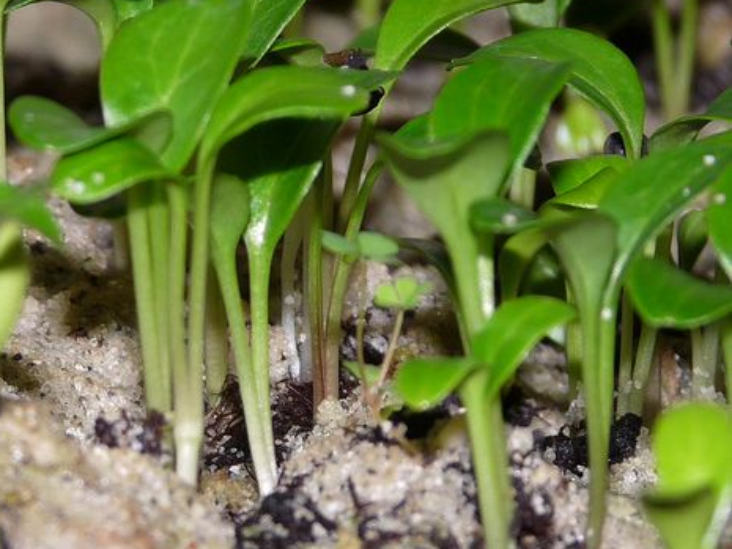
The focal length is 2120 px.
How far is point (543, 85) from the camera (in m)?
0.243
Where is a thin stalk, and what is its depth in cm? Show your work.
Pixel: (192, 316)
Edges: (189, 483), (199, 169)
Size in the image = √((199 − 189)² + (483 − 169)²) = 314 px
Actual size ≈ 3.9 cm
Depth = focal length × actual size / size in the image = 2120 × 3.9 / 314 = 26.3 cm
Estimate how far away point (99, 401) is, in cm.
28.4
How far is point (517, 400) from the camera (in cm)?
28.7
